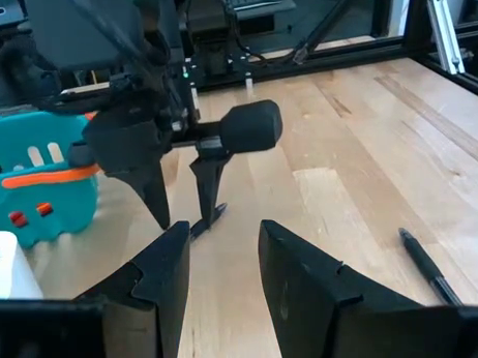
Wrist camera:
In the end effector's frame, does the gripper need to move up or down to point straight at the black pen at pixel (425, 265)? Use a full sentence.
In the tool frame, pointing straight at the black pen at pixel (425, 265) requires the gripper to move down.
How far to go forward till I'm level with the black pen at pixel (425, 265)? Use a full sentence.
The approach depth from the fingertips to the black pen at pixel (425, 265) is about 12.4 cm.
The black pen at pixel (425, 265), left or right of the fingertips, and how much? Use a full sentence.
Centering the tool tip on the black pen at pixel (425, 265) calls for a sideways translation of 16.9 cm right.
